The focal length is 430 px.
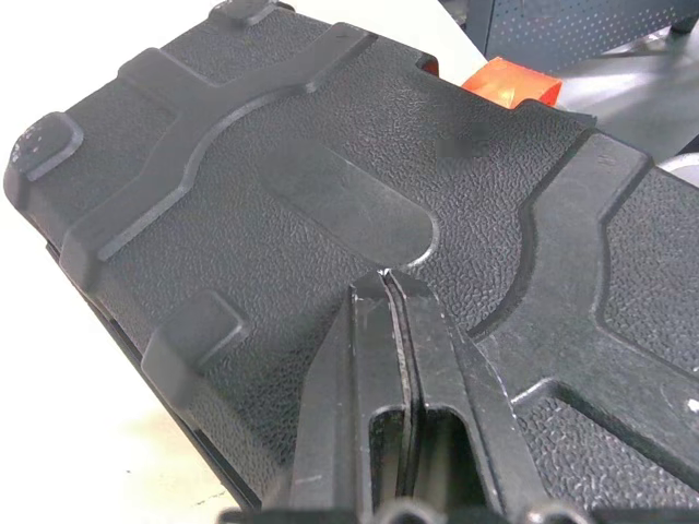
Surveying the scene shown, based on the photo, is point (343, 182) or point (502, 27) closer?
point (343, 182)

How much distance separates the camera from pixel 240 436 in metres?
0.104

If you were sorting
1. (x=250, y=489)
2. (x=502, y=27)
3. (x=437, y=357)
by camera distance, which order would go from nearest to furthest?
(x=437, y=357) < (x=250, y=489) < (x=502, y=27)

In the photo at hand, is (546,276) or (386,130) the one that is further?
(386,130)

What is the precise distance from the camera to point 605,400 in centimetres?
8.7

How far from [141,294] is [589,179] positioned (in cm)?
13.4

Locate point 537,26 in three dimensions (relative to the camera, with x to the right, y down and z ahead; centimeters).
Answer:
(44.5, -56.2, 102.9)

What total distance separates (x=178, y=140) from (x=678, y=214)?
15.9 centimetres

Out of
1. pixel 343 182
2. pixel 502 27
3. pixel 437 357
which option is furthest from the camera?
pixel 502 27

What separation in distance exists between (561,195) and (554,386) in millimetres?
59

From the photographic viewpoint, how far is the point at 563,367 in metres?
0.099

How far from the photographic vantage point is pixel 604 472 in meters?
0.083

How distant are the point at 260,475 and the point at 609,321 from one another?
0.287 feet

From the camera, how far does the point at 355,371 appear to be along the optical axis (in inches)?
2.64

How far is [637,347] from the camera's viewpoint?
0.306ft

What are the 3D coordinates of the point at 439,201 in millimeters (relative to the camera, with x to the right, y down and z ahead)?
(27, -18, 132)

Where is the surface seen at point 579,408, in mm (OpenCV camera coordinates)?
(48, 31, 90)

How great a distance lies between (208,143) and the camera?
15.7 centimetres

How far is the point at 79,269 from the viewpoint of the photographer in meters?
0.139

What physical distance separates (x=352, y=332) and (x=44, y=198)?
0.130 metres

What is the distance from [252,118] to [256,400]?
105 mm

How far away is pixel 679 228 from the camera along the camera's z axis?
0.361 feet

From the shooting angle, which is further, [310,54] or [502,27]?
[502,27]
